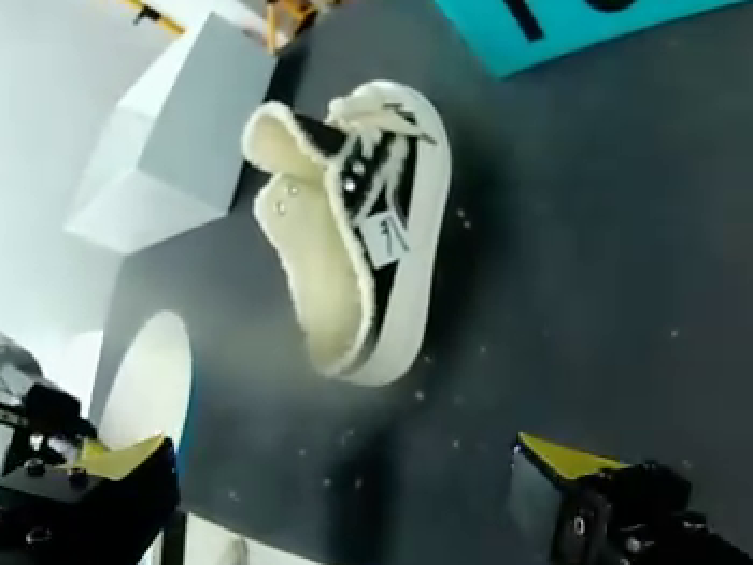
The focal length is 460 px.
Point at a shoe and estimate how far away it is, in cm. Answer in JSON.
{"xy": [351, 200], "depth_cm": 28.9}
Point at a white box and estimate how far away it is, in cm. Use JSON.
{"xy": [160, 179], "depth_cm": 50.8}
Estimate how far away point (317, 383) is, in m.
0.370
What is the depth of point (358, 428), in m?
0.327
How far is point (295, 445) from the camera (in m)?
0.363
